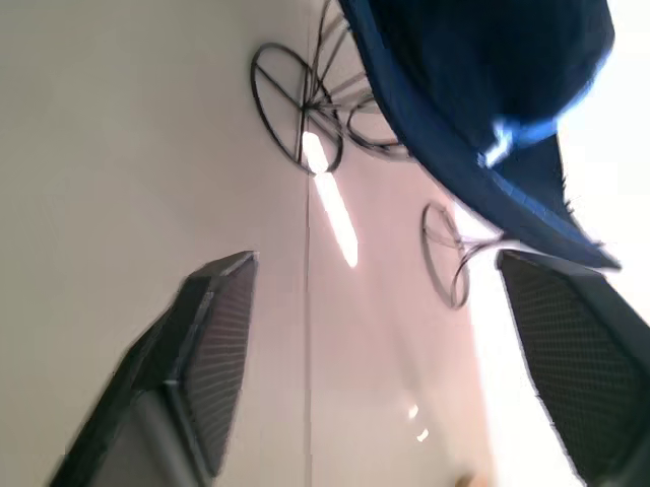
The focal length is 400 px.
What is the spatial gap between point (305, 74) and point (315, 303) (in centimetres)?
23.3

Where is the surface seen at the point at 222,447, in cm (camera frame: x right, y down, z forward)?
(-1.9, 4.0, 7.7)

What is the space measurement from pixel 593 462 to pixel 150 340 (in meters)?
0.078

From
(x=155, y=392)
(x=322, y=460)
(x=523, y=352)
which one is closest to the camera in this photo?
(x=155, y=392)

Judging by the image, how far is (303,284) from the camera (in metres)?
0.345

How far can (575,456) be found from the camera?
7.3cm

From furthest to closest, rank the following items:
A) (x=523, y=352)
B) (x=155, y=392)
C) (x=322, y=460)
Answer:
1. (x=322, y=460)
2. (x=523, y=352)
3. (x=155, y=392)

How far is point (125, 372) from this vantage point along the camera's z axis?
0.061m

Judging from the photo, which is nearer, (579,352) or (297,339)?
(579,352)

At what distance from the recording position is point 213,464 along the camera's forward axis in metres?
0.072

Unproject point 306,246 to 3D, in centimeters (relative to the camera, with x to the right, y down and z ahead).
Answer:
(-1.2, 0.3, 36.0)

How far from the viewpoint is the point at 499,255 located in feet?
0.342

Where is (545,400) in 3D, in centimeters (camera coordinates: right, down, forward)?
(4.7, 3.3, 8.2)

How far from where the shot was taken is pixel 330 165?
0.411 meters

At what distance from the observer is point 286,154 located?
0.372 m

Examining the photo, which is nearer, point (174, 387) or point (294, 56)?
point (174, 387)

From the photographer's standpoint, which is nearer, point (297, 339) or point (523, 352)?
point (523, 352)

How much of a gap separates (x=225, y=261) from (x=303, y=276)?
0.256 meters

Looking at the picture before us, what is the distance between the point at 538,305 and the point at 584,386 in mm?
18

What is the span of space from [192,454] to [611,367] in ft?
0.226

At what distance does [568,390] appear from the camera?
0.074 m

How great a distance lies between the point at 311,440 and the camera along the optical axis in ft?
0.990

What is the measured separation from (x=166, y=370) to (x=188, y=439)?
0.013 metres
